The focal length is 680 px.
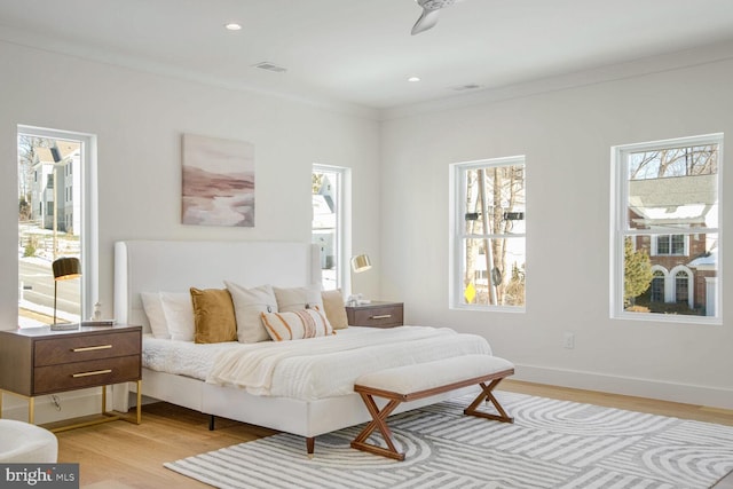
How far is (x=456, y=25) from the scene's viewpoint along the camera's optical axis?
4469 millimetres

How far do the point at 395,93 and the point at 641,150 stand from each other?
2.26 m

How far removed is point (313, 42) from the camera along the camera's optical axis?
4.81m

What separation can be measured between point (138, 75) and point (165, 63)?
232 mm

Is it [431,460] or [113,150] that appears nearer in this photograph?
[431,460]

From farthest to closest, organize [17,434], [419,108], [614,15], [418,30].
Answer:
[419,108] → [614,15] → [418,30] → [17,434]

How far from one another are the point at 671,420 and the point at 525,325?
1703 millimetres

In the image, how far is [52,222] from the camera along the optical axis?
482 cm

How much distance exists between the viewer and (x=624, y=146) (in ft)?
18.2

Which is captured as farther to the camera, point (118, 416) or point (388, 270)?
point (388, 270)

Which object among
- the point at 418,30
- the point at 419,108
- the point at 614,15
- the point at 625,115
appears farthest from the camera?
the point at 419,108

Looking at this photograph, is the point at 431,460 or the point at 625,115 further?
the point at 625,115

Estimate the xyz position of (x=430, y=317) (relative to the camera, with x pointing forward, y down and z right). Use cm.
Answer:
(682, 74, 64)

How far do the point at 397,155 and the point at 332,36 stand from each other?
254 cm

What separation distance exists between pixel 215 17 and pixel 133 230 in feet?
5.85

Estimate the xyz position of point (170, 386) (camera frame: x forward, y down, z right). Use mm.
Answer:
(4555, 957, -1324)

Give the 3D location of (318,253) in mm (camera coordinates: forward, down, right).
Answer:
(6375, 86, -448)

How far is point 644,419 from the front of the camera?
4613 millimetres

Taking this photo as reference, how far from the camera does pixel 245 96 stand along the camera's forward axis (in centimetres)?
595

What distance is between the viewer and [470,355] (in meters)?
4.59

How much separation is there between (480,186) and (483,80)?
110 centimetres

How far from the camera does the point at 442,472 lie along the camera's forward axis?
351cm

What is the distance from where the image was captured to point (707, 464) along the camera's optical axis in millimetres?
3656
